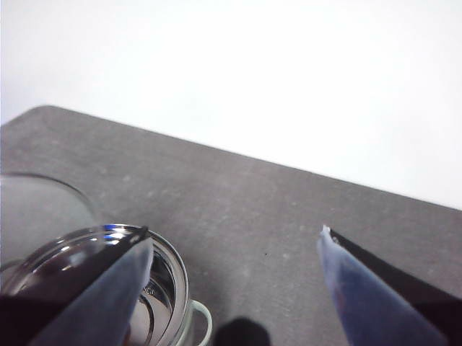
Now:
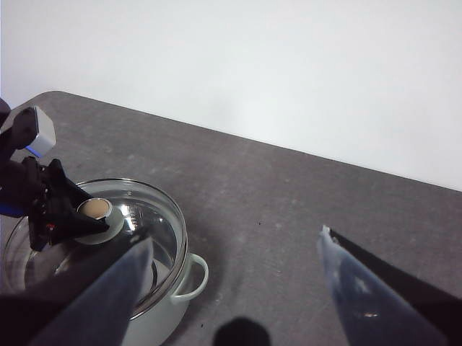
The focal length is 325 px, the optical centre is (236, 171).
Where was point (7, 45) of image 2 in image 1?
out of view
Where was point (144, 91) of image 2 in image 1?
[140, 107]
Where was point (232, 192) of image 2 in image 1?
[236, 218]
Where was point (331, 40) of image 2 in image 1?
[342, 56]
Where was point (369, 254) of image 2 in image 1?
on the gripper
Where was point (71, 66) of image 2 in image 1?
[63, 80]
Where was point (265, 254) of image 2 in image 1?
[272, 290]
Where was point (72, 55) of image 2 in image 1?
[65, 68]
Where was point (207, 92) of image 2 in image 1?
[208, 108]
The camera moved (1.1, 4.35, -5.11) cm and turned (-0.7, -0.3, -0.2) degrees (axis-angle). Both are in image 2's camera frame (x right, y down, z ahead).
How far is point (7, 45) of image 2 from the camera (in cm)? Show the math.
Same point in image 1: out of view, so can't triangulate
Estimated depth ≈ 101.8 cm
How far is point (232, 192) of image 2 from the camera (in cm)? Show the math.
Same point in image 1: (236, 218)
Lens distortion: small
With the camera's turn undone = (236, 218) rotated by (0.7, 0.3, 0.2) degrees = (238, 214)
Parallax in y = 214 − 192 = 22 px
Pixels from centre = 214 − 171 = 43 px
Depth = (focal length × move down − pixels from centre × move ahead) / parallax = (325 × 4.35 − 43 × (-5.11)) / 22 = (1413.75 − (-219.73)) / 22 = 1633.48 / 22 = 74.2 cm
